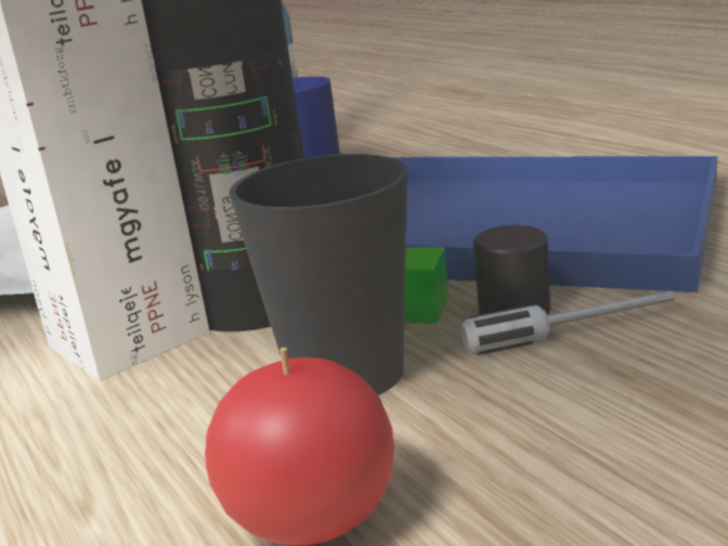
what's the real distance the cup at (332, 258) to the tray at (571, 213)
292 mm
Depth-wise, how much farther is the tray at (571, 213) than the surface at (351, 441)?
322 mm
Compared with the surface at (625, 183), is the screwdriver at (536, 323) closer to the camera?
yes
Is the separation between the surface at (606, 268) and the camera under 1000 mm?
yes
